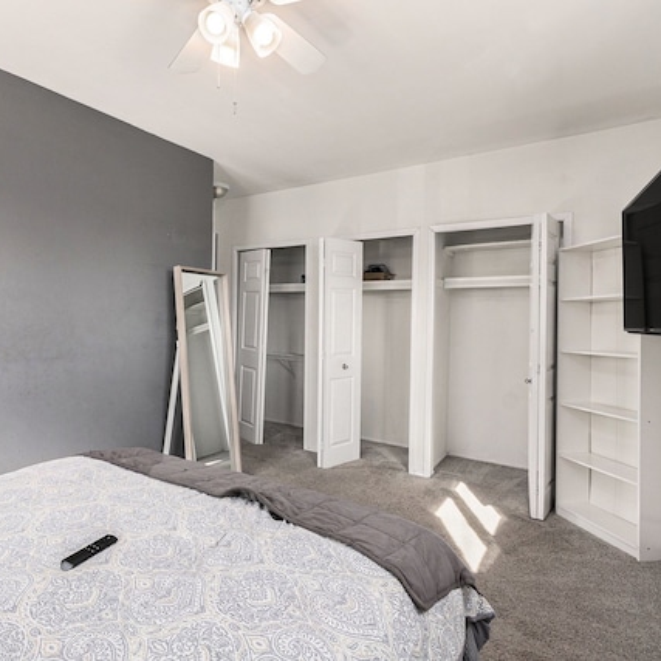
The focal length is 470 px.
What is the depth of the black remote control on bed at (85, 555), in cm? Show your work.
Edges: (60, 568), (116, 536)
True size ≈ 17.7 cm
Size in pixels = √((116 − 60)² + (568 − 536)²) = 64 px
Depth = focal length × true size ÷ size in pixels = 470 × 17.7 ÷ 64 = 130.0 cm
